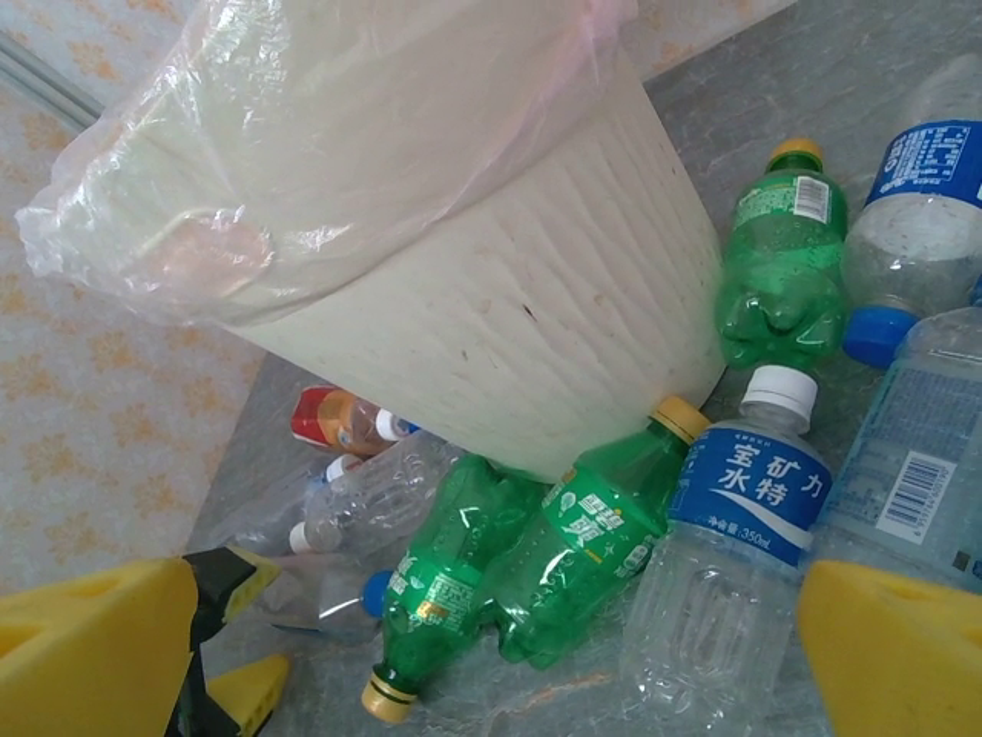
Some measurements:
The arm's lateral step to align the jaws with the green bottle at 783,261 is 14.5 cm to the right.
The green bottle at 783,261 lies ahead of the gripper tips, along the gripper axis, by 22.7 cm.
